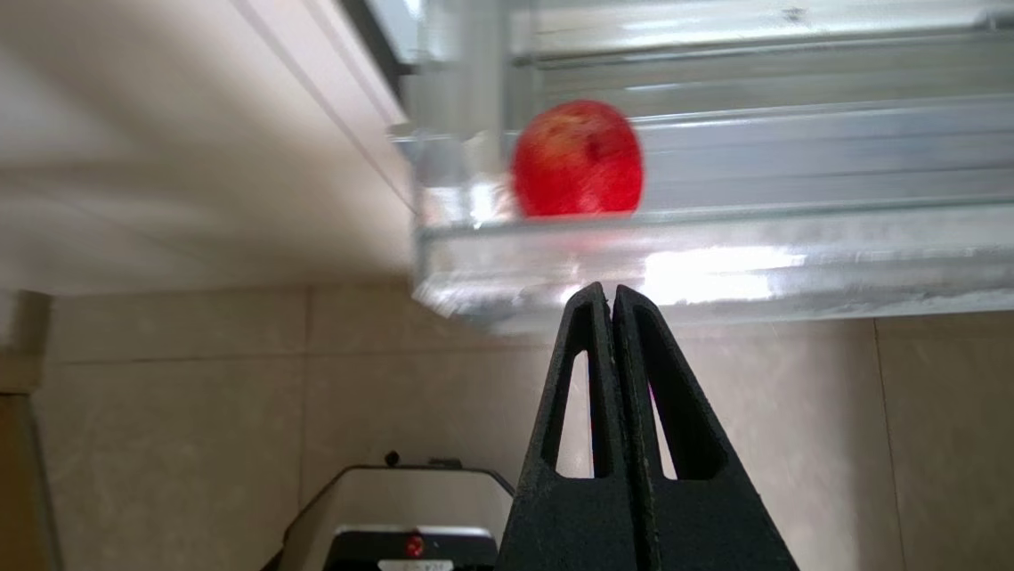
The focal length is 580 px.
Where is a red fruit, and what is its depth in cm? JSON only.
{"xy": [576, 159], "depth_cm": 30.3}
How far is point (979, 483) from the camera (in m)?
1.120
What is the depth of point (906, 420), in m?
1.147
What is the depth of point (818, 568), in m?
1.112
